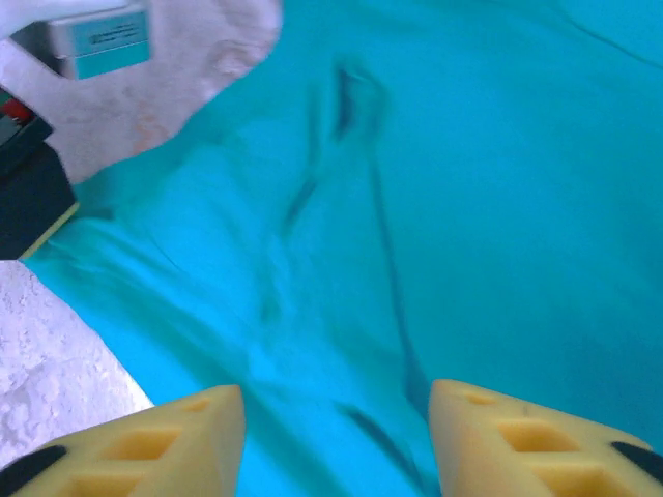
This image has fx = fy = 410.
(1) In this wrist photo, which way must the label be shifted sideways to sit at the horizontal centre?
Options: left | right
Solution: right
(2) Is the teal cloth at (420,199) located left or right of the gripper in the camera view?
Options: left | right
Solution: right
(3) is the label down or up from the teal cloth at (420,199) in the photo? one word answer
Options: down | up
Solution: up
